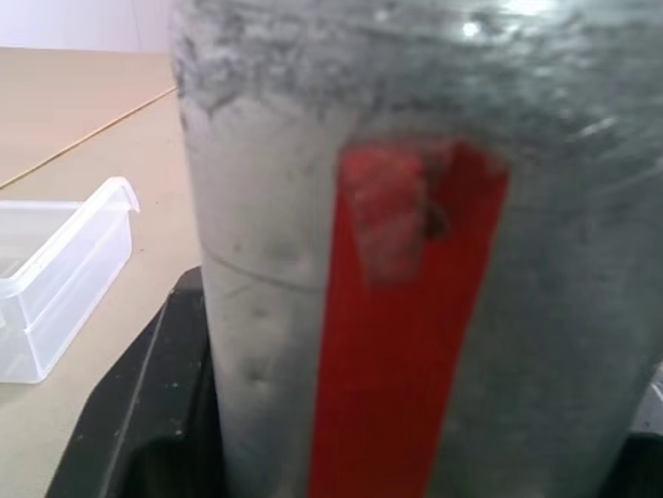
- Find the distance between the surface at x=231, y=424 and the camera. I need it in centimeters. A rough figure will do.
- Roughly 6 cm from the viewpoint.
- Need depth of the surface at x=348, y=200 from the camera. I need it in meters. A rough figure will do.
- It's 0.05 m away.
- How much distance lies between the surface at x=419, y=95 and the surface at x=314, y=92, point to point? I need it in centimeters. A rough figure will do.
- My estimate is 1 cm.
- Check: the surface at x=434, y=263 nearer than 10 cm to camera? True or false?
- true
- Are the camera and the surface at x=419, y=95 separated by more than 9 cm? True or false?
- false
